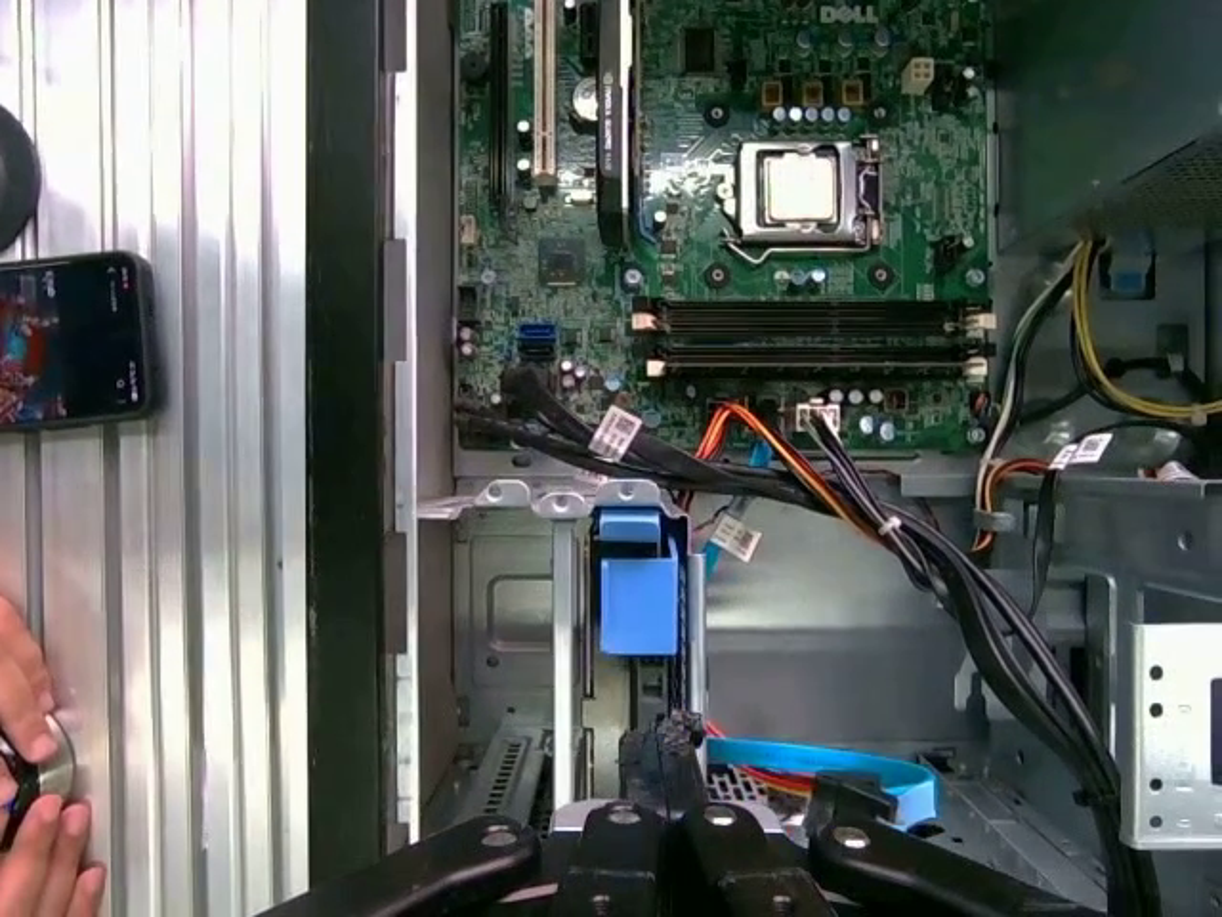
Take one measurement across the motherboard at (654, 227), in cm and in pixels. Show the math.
Real size ≈ 24.3 cm
Edge pixels: (457, 227), (988, 227)
Size in the image = 988 - 457 = 531 px
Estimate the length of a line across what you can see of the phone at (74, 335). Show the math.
Real size ≈ 7.9 cm
Edge pixels: (72, 257), (78, 425)
Size in the image = √((78 - 72)² + (425 - 257)²) = 168 px
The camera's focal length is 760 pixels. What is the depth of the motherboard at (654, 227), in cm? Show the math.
Distance = focal length × real size / size in the image = 760 × 24.3 / 531 = 34.8 cm
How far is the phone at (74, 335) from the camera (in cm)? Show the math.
Distance = focal length × real size / size in the image = 760 × 7.9 / 168 = 35.7 cm
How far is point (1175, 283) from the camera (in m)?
0.35
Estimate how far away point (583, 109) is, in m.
0.34
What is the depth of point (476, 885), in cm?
9.9
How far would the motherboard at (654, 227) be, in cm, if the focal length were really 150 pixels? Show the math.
Distance = focal length × real size / size in the image = 150 × 24.3 / 531 = 6.9 cm
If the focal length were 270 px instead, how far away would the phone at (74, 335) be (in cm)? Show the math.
Distance = focal length × real size / size in the image = 270 × 7.9 / 168 = 12.7 cm
